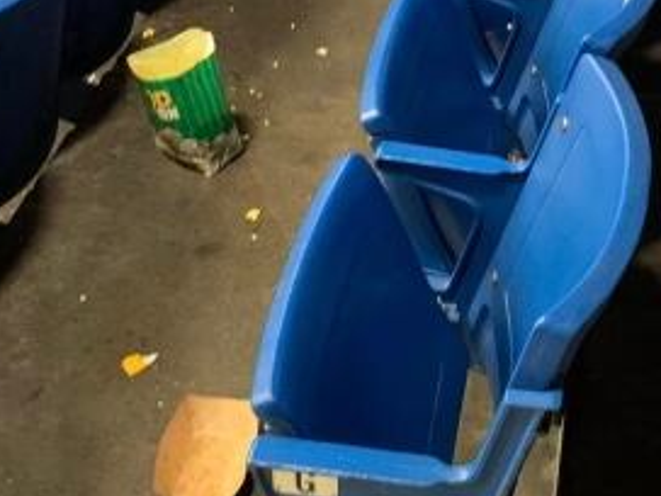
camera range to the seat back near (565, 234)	2.348m.
